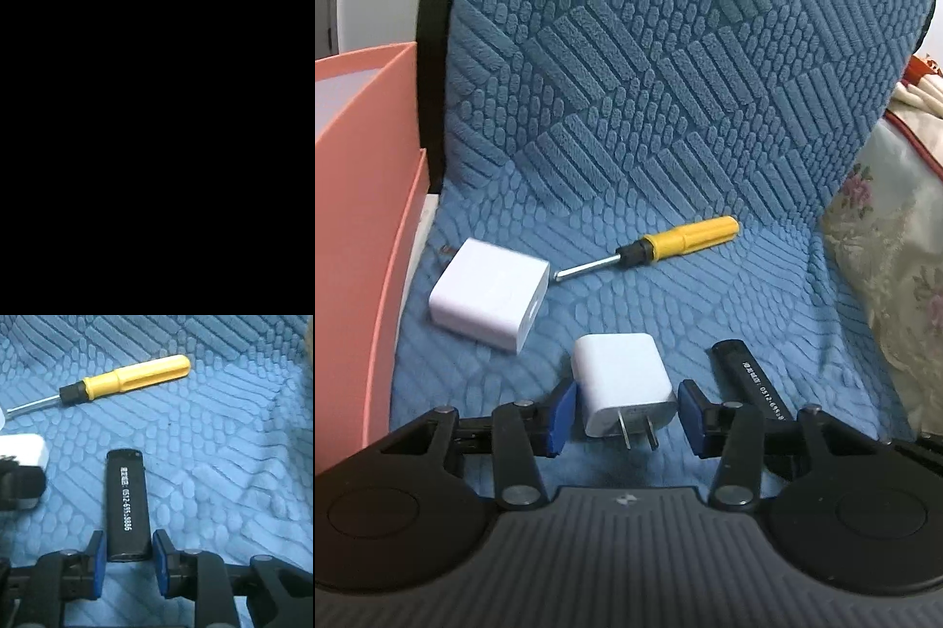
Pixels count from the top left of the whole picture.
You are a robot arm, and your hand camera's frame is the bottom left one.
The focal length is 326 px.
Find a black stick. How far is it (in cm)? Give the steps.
Pixel: (127, 503)
Edges: (104, 507), (147, 503)
Size in pixels = sqrt((147 - 104)^2 + (507 - 503)^2) = 43 px
Actual size ≈ 2.3 cm
Distance = focal length * actual size / size in pixels = 326 * 2.3 / 43 = 17.4 cm
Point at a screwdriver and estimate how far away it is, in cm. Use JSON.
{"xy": [122, 381], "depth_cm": 26.2}
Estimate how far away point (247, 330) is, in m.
0.262
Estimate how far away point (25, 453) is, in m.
0.199
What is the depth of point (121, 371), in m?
0.263
